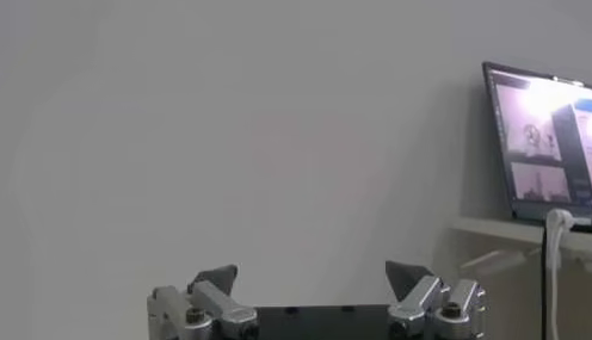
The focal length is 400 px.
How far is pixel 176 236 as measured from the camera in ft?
1.612

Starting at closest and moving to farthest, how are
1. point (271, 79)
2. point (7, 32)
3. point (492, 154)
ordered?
point (7, 32) → point (271, 79) → point (492, 154)

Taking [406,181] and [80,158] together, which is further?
[406,181]

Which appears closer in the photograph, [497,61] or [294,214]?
[294,214]

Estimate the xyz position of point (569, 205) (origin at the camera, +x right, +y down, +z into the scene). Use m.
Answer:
(0.423, 0.055, 0.596)

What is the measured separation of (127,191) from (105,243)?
0.067 meters

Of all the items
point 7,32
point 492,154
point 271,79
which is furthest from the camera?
point 492,154

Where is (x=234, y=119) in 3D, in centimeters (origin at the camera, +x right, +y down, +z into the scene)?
(-7.9, -6.4, 51.3)

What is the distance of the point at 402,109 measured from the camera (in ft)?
1.966

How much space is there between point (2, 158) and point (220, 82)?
251mm

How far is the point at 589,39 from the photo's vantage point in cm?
74.3

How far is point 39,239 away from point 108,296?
0.326 ft

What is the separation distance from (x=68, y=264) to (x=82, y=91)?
0.648ft

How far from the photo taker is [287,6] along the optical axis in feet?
1.772

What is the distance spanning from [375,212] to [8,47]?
0.487 metres

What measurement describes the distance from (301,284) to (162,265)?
18.6 cm

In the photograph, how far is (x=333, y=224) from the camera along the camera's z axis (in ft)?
1.841

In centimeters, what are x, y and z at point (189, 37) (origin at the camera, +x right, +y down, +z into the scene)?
(-13.0, -16.1, 49.0)

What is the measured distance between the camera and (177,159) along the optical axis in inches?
19.21

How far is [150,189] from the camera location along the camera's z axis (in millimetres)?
479

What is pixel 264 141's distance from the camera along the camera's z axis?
1.730 ft

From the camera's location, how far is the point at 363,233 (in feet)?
1.890
